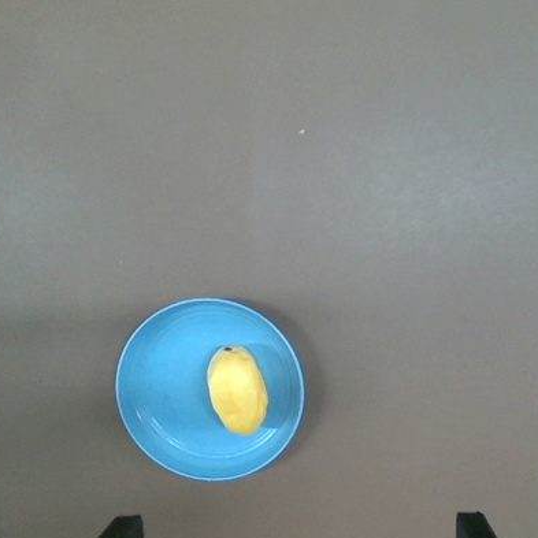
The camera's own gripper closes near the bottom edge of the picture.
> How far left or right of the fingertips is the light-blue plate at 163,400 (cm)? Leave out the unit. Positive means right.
-17.1
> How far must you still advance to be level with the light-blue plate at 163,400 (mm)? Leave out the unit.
403
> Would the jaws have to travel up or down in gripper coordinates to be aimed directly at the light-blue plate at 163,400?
down
